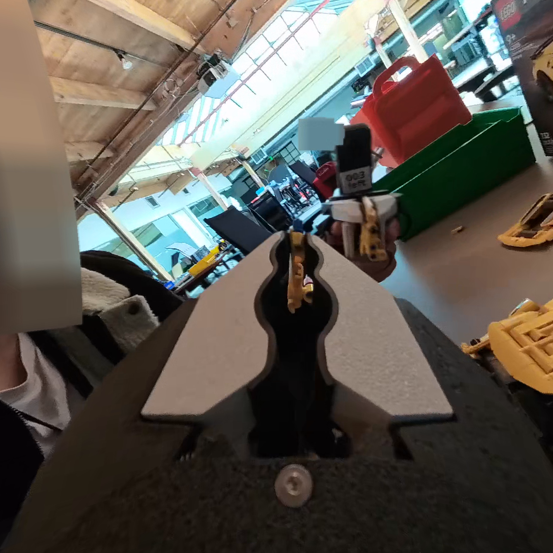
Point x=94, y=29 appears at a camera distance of 354 centimeters.
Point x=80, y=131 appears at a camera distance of 493 centimeters.
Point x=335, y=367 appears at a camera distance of 7 centimeters.
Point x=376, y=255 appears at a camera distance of 26 centimeters.
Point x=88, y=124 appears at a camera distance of 489 centimeters.
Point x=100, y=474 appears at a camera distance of 6 centimeters.
